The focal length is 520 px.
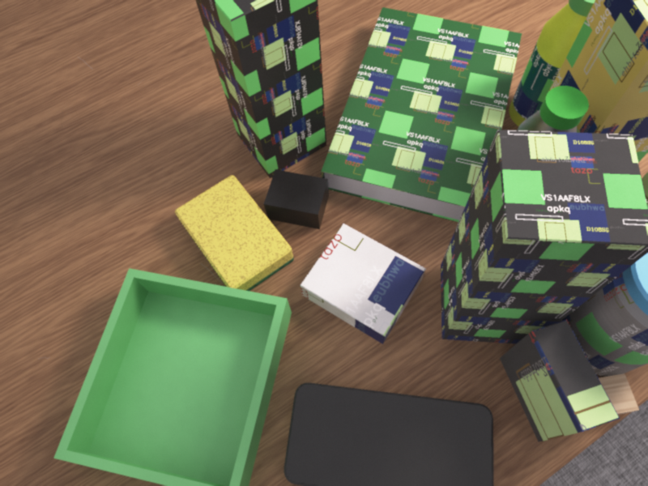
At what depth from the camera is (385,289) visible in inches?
17.44

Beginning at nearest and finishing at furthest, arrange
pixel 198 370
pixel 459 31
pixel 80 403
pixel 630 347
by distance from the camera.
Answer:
pixel 630 347 < pixel 80 403 < pixel 198 370 < pixel 459 31

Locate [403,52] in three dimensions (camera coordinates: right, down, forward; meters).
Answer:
(0.084, -0.202, 0.551)

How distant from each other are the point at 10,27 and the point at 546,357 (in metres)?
0.692

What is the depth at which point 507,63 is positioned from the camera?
53.8 centimetres

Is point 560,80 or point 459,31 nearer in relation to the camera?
point 560,80

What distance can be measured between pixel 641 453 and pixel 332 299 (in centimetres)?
84.9

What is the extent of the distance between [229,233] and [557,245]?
11.44 inches

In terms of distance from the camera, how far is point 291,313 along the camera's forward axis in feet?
1.526

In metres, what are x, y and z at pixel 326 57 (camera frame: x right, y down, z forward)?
(0.003, -0.211, 0.593)

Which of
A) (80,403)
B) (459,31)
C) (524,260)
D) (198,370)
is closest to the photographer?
(524,260)

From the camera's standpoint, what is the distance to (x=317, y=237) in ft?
1.631

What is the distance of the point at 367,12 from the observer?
2.037 feet

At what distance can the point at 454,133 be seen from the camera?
50.4 cm

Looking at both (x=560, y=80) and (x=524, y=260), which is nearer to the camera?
(x=524, y=260)

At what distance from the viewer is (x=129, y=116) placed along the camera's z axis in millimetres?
569

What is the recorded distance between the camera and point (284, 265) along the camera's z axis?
0.481 meters

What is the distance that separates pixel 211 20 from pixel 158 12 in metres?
0.294

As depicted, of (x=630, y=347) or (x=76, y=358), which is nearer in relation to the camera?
(x=630, y=347)

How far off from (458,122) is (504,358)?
0.228 meters

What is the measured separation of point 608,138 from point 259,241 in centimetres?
28.6

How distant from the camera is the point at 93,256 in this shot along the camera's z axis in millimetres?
498

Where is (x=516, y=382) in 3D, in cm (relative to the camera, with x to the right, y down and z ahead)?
(15.5, 11.3, 42.0)
